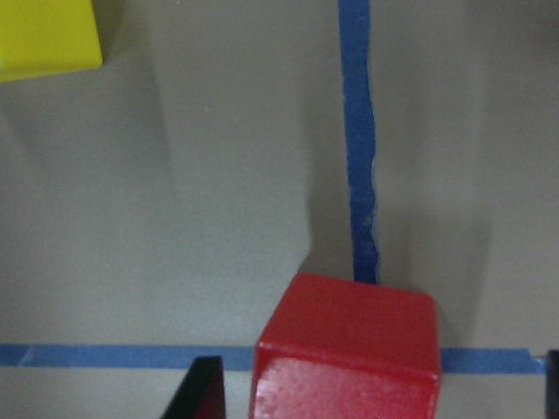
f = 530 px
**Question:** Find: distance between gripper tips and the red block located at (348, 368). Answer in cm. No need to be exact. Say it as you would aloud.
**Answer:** Two centimetres

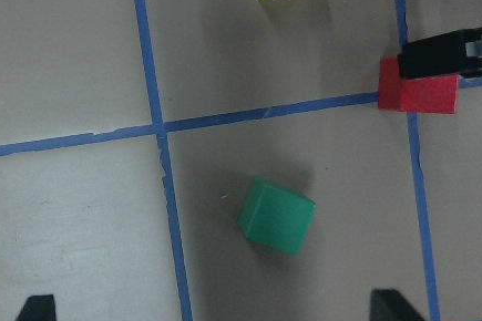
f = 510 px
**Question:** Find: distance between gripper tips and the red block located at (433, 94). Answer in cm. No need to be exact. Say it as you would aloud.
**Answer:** Thirty-six centimetres

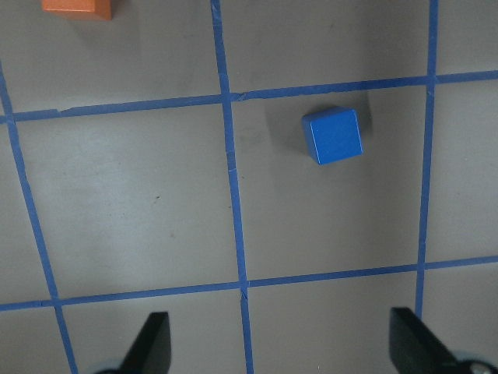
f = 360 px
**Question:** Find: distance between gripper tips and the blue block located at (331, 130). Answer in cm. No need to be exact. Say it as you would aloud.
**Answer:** Twenty-six centimetres

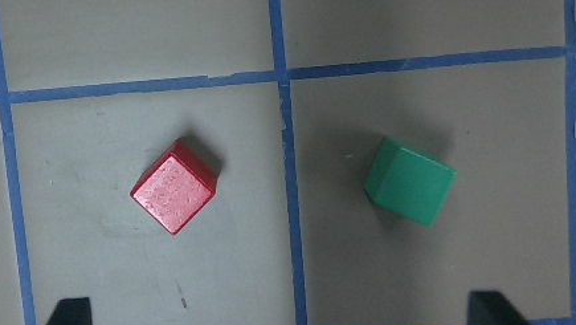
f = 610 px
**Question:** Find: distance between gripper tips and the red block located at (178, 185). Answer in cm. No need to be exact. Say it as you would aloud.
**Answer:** Thirty-three centimetres

